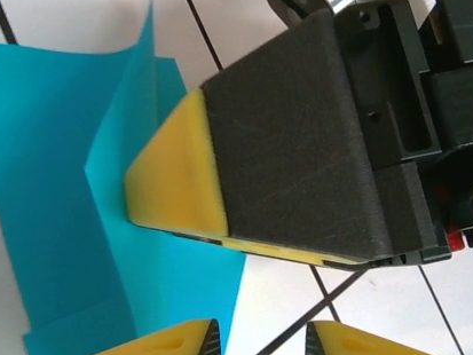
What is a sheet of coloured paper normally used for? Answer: Crafts, drawing or writing
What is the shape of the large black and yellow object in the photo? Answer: It is a chunky block that narrows towards its yellow end.
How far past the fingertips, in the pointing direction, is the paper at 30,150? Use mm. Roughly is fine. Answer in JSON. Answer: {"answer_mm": 71}
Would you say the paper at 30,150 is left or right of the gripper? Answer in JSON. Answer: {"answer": "left"}
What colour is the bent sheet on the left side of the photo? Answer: The bent sheet is bright turquoise blue.
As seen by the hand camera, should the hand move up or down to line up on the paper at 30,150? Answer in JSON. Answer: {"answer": "up"}
